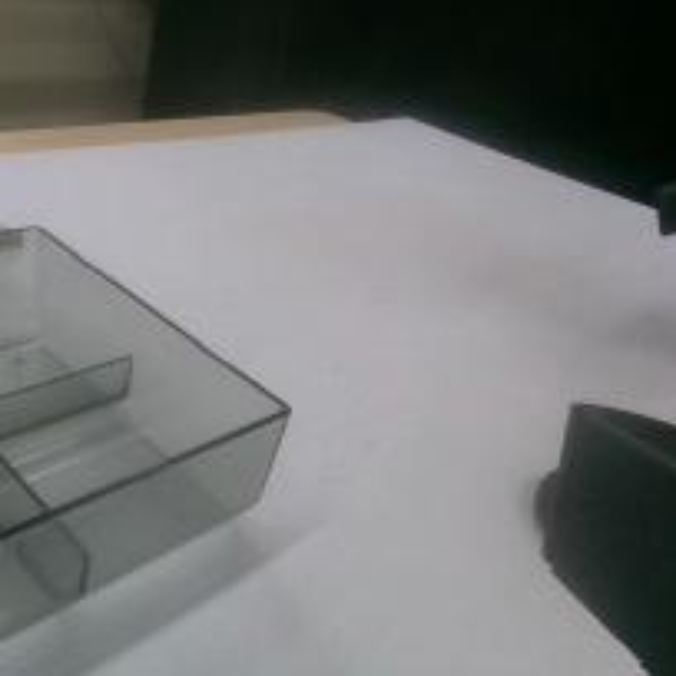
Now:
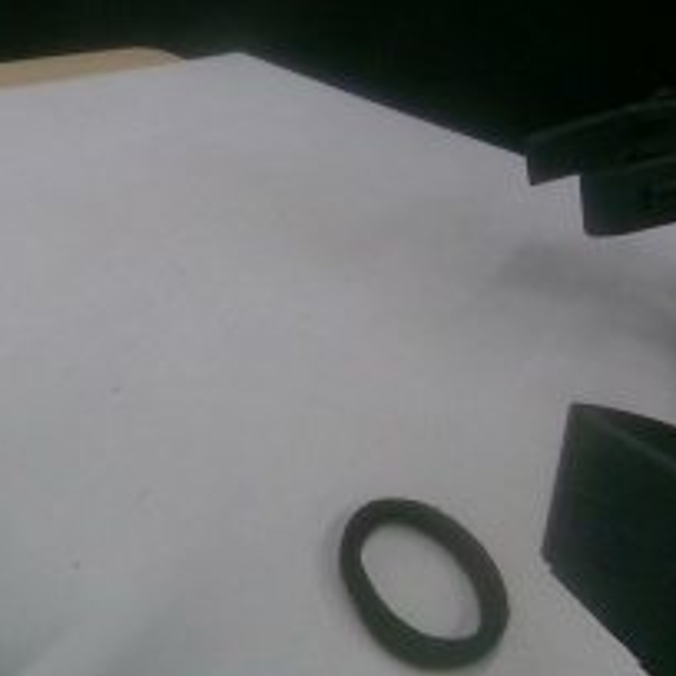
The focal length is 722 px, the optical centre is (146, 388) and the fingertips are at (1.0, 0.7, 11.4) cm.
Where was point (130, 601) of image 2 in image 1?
[369, 511]
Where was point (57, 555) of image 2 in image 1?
[308, 473]
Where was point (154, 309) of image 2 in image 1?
[357, 315]
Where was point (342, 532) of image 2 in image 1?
[535, 489]
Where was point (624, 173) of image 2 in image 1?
out of view
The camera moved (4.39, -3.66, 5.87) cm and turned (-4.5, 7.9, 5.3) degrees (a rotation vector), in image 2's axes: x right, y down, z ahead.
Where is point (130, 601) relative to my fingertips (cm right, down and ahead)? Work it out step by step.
Same point in image 1: (369, 511)
Lens distortion: small
Corrected for the turn = (369, 511) rotated by (4.5, -7.9, -5.3) degrees = (270, 435)
Disparity in y = 435 − 601 = -166 px
Pixels from centre = 435 − 388 = 47 px
Depth = (focal length × move down − pixels from centre × move ahead) ÷ disparity = (722 × (-3.66) − 47 × 5.87) ÷ (-166) = (-2642.52 − 275.89) ÷ (-166) = -2918.41 ÷ (-166) = 17.6 cm
Right of the camera = (x − centre x) × depth ÷ focal length = (130 − 146) × 17.6 ÷ 722 = -0.4 cm
Down from the camera = (y − centre y) × depth ÷ focal length = (601 − 388) × 17.6 ÷ 722 = 5.2 cm
Offset = (right, down, depth) − fingertips = (-0.4, 5.2, 17.6) − (1.0, 0.7, 11.4) = (-1.4, 4.5, 6.2) cm
Would closing now pinch that exact spot? no
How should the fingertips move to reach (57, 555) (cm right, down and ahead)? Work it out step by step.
Same point in image 1: (308, 473)
Lens distortion: small
Corrected for the turn = (308, 473) rotated by (4.5, -7.9, -5.3) degrees = (210, 404)
Disparity in x = 210 − 57 = 153 px
Pixels from centre = 210 − 146 = 64 px
Depth = (focal length × move right − pixels from centre × move ahead) ÷ disparity = (722 × 4.39 − 64 × 5.87) ÷ 153 = (3169.58 − 375.68) ÷ 153 = 2793.9 ÷ 153 = 18.3 cm
Right of the camera = (x − centre x) × depth ÷ focal length = (57 − 146) × 18.3 ÷ 722 = -2.3 cm
Down from the camera = (y − centre y) × depth ÷ focal length = (555 − 388) × 18.3 ÷ 722 = 4.2 cm
Offset = (right, down, depth) − fingertips = (-2.3, 4.2, 18.3) − (1.0, 0.7, 11.4) = (-3.3, 3.5, 6.9) cm
Would closing now pinch that exact spot? no
